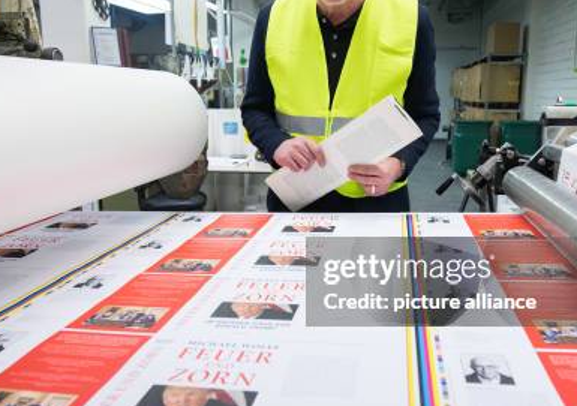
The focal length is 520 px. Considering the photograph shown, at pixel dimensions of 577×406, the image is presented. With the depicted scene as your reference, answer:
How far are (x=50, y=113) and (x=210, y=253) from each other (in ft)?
1.29

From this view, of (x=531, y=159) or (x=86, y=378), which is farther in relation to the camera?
(x=531, y=159)

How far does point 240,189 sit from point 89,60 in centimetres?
159

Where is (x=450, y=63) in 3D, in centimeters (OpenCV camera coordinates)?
(394, -345, 1328)

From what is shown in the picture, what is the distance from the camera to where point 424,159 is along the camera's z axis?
866 cm

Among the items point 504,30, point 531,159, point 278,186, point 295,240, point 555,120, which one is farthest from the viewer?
point 504,30

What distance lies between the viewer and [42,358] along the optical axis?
598 millimetres

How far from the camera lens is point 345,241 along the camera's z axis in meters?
1.04

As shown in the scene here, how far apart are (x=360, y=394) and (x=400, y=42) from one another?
95 centimetres

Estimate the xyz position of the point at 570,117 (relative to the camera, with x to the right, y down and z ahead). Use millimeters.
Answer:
(1504, -468, 3007)

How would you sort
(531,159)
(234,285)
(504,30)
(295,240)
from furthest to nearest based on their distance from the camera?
(504,30) → (531,159) → (295,240) → (234,285)

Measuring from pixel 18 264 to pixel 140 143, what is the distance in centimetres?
40

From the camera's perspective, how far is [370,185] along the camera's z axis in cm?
120

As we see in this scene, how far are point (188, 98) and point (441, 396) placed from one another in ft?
3.66

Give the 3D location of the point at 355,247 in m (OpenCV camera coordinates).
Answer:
(0.12, 0.08, 1.00)

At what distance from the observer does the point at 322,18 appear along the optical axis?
4.42 ft

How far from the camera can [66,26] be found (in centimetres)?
204

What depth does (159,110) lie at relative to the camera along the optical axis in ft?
4.18

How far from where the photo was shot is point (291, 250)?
3.25ft

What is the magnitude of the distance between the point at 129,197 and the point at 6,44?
1.48 m

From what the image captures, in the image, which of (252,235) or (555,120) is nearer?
(252,235)

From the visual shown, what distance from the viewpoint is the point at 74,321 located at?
2.28 ft

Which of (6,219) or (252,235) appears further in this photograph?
(252,235)
